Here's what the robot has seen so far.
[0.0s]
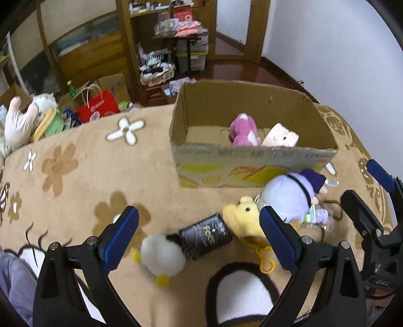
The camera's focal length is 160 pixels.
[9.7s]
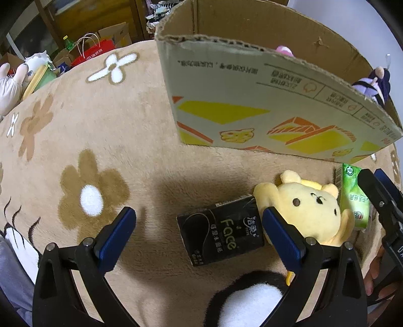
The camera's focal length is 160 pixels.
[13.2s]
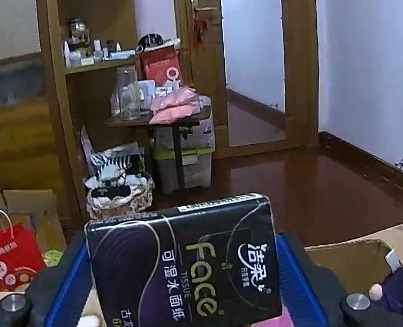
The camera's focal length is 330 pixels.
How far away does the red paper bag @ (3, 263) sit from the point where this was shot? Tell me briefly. About 31.6 in from the camera.
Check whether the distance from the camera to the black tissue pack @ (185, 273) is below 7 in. Yes
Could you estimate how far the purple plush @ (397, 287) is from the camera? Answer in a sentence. The depth is 9.2 in.
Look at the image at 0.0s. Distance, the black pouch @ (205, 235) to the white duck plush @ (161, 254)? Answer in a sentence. That's roughly 2.5 in.
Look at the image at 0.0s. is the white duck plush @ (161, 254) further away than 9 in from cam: No
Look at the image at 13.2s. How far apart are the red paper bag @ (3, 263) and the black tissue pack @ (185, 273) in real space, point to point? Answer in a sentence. I'd say 36.9 in.
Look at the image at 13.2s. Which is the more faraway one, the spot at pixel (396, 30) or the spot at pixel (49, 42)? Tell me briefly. The spot at pixel (396, 30), by depth.
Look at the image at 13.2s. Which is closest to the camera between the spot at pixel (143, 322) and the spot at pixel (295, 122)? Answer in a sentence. The spot at pixel (143, 322) is nearer.
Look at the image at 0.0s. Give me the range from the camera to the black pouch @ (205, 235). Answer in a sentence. It's about 7.6 in away.
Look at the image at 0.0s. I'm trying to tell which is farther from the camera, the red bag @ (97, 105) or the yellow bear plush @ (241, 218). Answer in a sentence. The red bag is the more distant one.
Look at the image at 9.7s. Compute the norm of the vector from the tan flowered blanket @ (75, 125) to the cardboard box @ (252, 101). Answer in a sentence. They're about 8.7 in apart.
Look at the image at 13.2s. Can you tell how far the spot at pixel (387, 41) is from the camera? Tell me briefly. About 56.6 in from the camera.
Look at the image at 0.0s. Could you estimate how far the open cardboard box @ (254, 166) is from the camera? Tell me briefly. Around 7.6 in.
